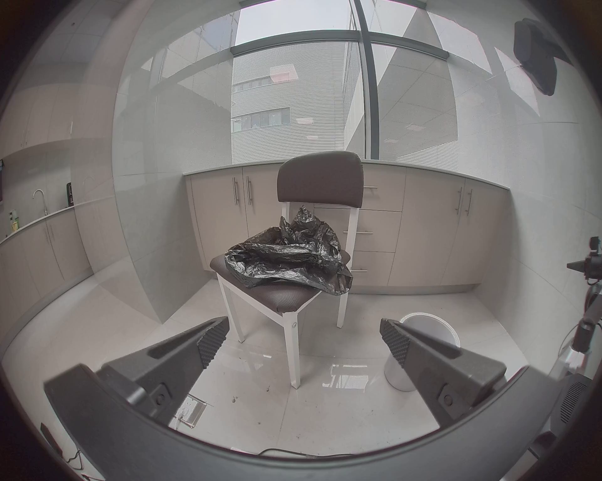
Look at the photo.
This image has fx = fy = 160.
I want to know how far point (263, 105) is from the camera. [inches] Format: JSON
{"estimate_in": 43.8}
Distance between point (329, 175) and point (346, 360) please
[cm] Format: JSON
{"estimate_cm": 75.5}
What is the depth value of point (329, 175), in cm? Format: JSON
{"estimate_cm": 57.0}
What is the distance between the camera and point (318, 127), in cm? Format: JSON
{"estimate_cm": 112.4}
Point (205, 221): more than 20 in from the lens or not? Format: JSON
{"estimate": true}
